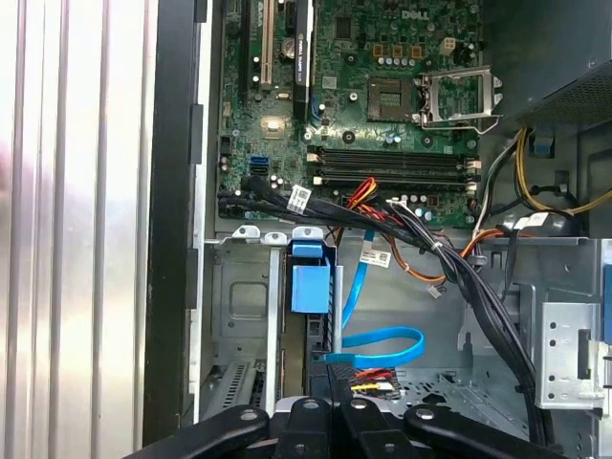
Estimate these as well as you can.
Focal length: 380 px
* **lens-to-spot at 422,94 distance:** 35.8cm
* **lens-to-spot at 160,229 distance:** 19.2cm
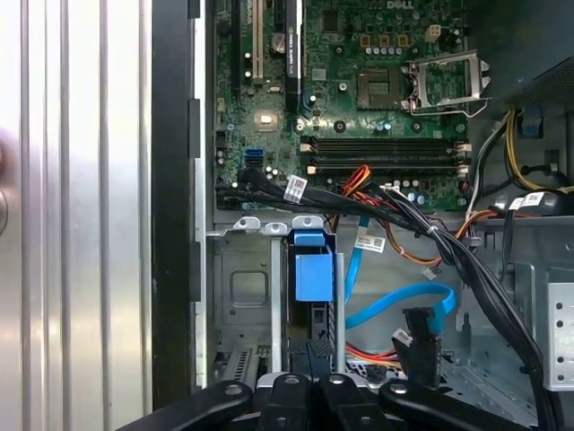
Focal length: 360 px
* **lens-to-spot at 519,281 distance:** 31.5cm
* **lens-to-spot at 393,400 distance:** 10.5cm
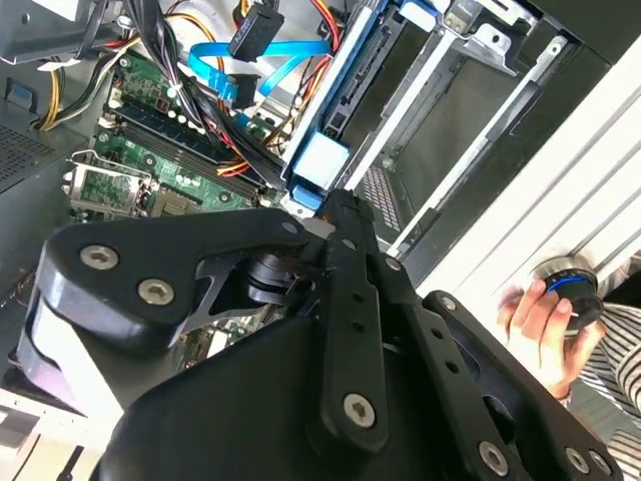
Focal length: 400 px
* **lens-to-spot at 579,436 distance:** 8.5cm
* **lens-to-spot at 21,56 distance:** 20.3cm
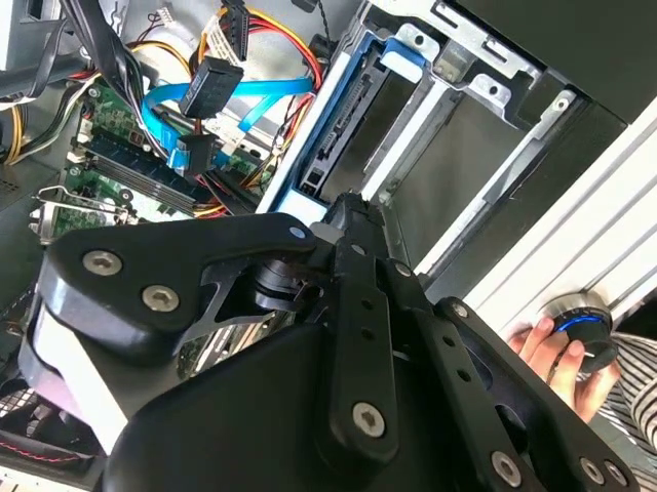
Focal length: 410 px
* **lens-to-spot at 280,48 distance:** 29.8cm
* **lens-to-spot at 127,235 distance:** 8.0cm
